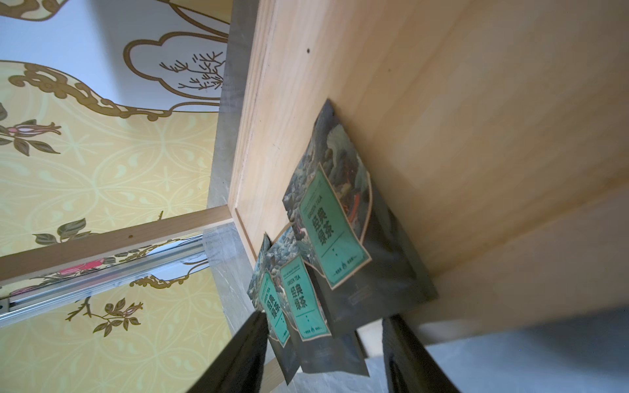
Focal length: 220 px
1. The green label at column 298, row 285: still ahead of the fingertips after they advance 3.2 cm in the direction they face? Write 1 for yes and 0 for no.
1
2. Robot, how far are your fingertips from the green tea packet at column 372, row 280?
The gap is 2.8 cm.
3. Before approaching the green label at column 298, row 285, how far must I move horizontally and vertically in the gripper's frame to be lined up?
It's 1.7 cm left and 3.4 cm down in the gripper's frame.
